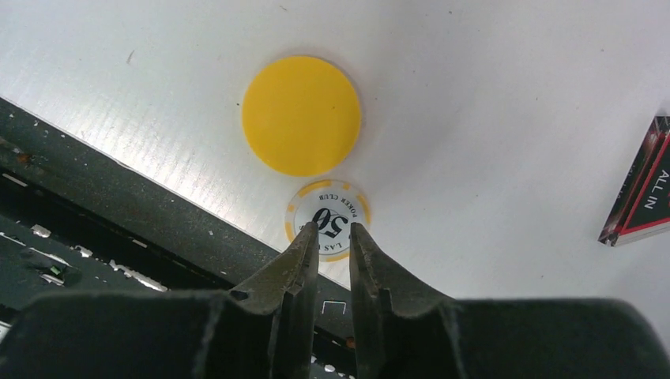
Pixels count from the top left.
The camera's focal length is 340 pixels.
(1) Give me the range from the camera to the yellow button located at x=301, y=114. Measure in cm. Number only.
Solution: 14.3
(2) Give me the range from the camera to the white chip located at x=328, y=213. Measure in cm. Number only.
Solution: 15.9
(3) Give me the range from the camera to the surface at x=299, y=50. Measure in cm. Number only.
Solution: 14.1
(4) Give me the range from the camera to the surface at x=35, y=94. Measure in cm. Number only.
Solution: 13.1
(5) Give me the range from the camera to the surface at x=496, y=204. Measure in cm. Number only.
Solution: 17.2
